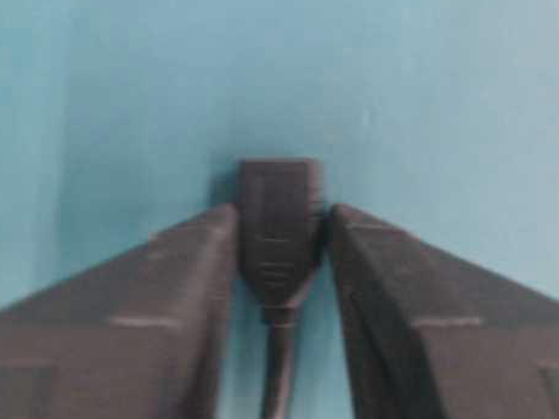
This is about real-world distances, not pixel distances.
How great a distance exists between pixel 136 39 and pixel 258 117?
28 millimetres

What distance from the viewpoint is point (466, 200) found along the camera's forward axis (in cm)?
14.9

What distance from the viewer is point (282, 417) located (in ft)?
0.537

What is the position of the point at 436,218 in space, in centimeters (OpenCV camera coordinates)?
(3.0, 0.2, 14.9)

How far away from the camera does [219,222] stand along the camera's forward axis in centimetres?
13.4

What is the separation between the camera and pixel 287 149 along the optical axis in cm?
14.8

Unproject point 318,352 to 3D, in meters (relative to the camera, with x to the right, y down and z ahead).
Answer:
(0.008, 0.030, 0.166)

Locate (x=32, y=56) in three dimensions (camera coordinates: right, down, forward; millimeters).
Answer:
(-48, -30, 149)

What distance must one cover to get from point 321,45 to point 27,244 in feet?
0.226

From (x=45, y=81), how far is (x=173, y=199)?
34 millimetres

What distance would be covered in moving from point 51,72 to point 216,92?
0.033 m

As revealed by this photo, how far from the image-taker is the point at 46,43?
14.9cm

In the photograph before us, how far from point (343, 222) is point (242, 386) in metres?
0.050

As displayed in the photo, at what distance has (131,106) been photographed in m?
0.149

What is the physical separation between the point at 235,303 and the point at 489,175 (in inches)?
2.33

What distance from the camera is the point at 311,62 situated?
14.8 cm

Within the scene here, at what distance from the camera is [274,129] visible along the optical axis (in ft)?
0.488

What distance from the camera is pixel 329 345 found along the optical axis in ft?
0.541
